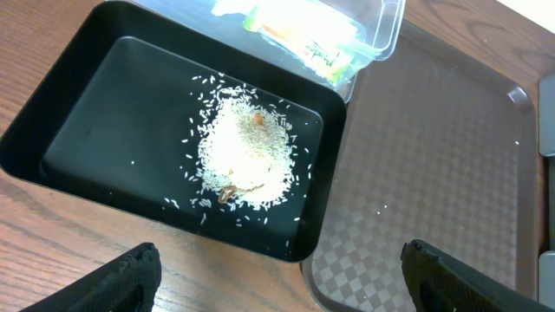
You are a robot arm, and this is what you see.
the black tray seen at (82, 103) left-right relation to gripper = left
the brown serving tray seen at (434, 173) left/right of gripper = right
the rice seen at (243, 156) side-to-side offset (millimeters; use signs: + is right) = -38
depth at the black tray seen at (82, 103) (millimeters) = 274
